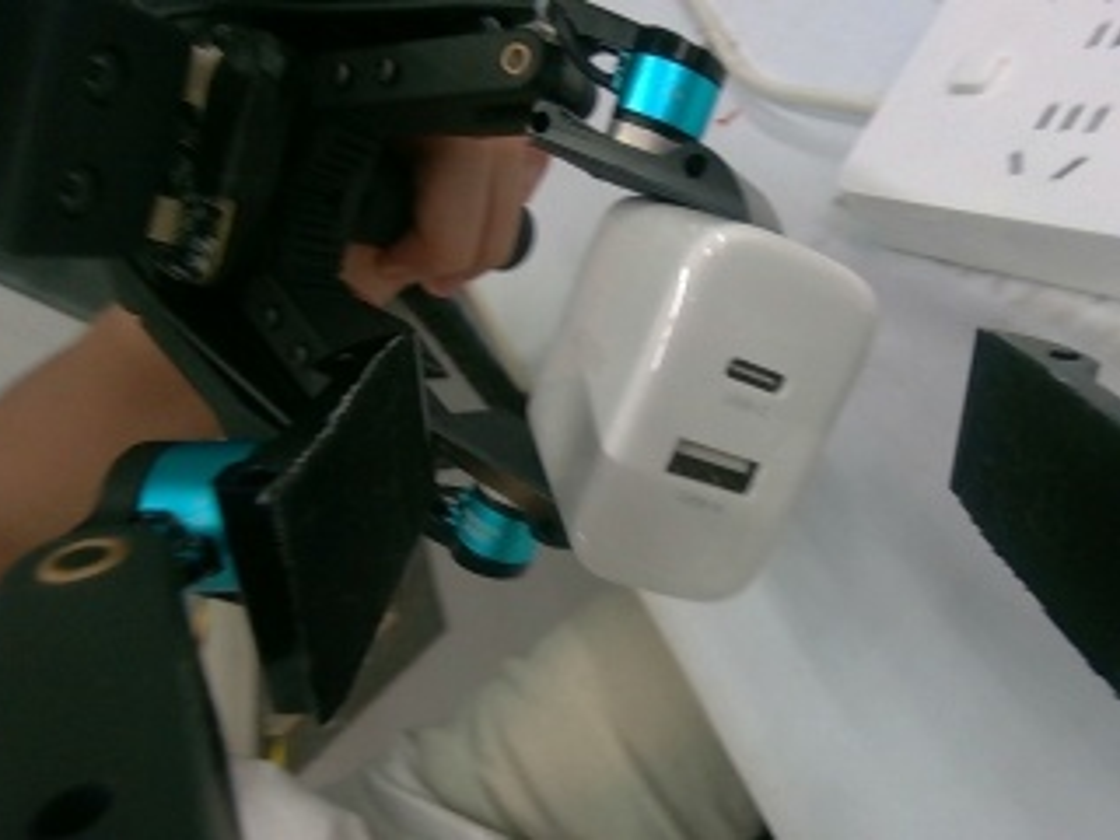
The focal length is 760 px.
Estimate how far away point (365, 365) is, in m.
0.094
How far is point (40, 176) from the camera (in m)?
0.122
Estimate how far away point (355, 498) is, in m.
0.086
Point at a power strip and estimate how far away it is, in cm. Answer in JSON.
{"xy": [1114, 148], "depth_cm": 17.7}
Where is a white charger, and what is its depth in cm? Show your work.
Location: (719, 323)
Edges: (616, 578), (757, 227)
Apparent size = sqrt((757 - 616)**2 + (578 - 227)**2) = 378 px
True size ~ 4.6 cm
Distance from the camera = focal length * true size / apparent size = 760 * 4.6 / 378 = 9.2 cm
